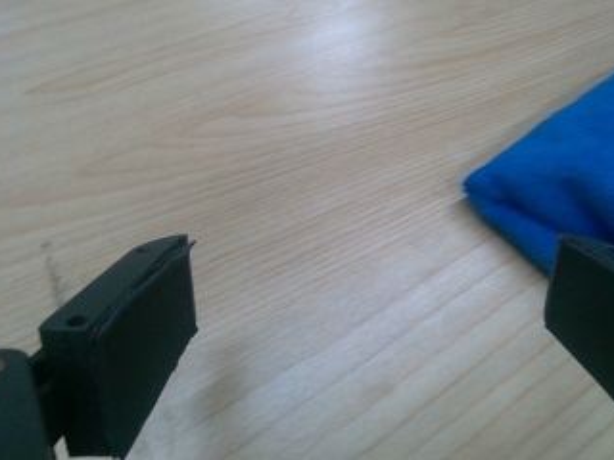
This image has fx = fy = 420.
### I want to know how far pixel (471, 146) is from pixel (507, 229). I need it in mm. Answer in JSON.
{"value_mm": 46}

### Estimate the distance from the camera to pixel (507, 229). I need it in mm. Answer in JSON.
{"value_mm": 142}

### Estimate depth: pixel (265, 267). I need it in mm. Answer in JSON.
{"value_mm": 142}

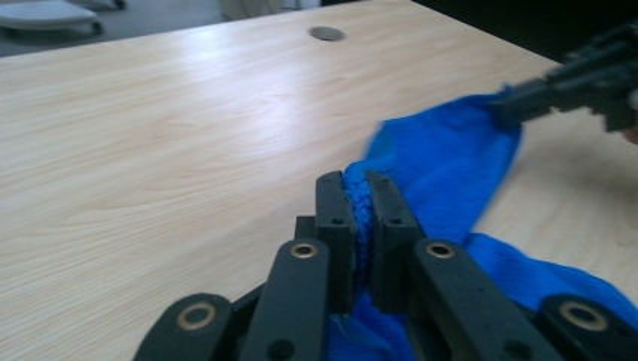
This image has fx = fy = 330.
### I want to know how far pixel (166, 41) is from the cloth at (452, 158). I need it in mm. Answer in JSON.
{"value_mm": 336}

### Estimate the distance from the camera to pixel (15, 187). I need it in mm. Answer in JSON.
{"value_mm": 209}

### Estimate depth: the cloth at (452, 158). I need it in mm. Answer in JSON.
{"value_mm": 257}

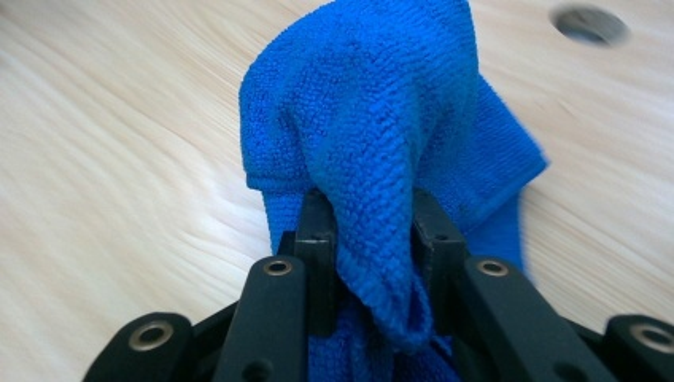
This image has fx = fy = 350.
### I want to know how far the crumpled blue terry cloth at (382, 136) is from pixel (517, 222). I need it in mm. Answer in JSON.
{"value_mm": 116}

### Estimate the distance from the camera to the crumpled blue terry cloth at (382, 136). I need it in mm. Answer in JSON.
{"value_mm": 82}

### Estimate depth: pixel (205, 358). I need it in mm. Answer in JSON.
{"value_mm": 63}

